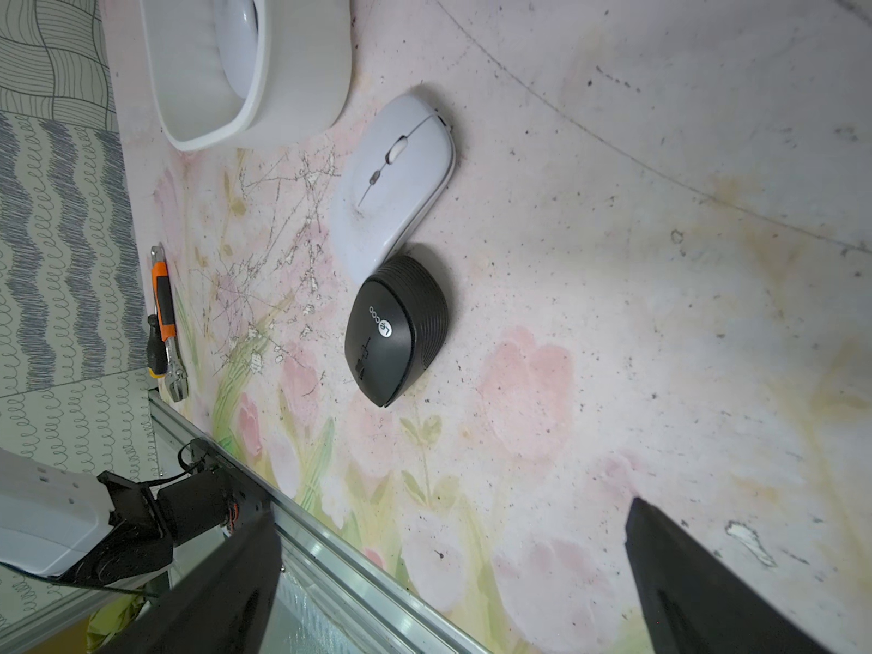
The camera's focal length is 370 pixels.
The gap between the jaw tips and the white mouse at pixel (403, 159) is about 16.2 centimetres.
The gap from the gripper tips to the black mouse at pixel (399, 314) is around 12.0 centimetres.
